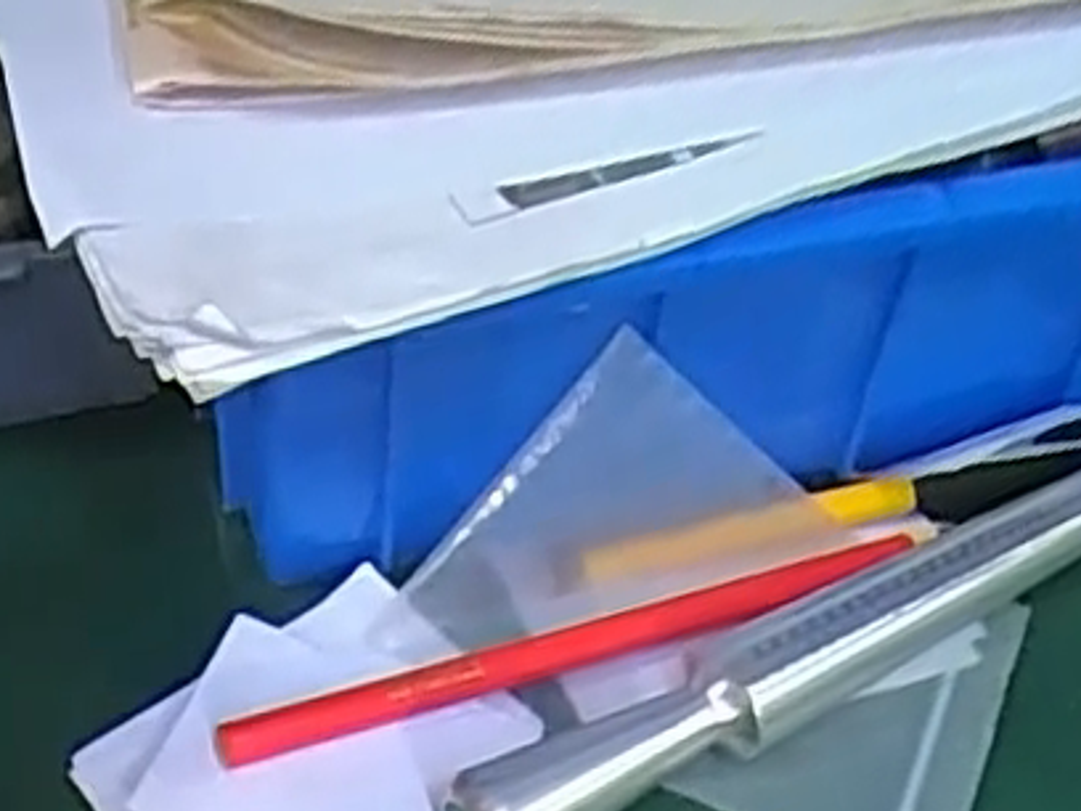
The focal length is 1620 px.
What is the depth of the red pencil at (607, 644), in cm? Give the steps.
Edge pixels: (215, 748), (905, 550)
Real size across the view ≈ 14.7 cm
Size in pixels = √((905 − 215)² + (748 − 550)²) = 718 px
Distance from the camera = focal length × real size / size in pixels = 1620 × 14.7 / 718 = 33.2 cm
